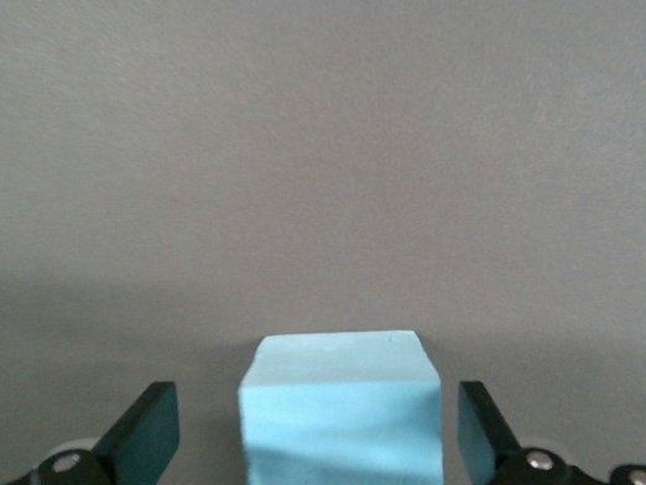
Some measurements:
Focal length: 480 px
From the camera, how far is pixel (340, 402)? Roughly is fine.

Looks like 15 cm.

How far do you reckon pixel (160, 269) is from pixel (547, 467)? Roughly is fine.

approx 15 cm

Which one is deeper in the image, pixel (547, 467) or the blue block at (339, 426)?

The blue block at (339, 426) sits farther back.

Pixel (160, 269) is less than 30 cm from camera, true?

yes

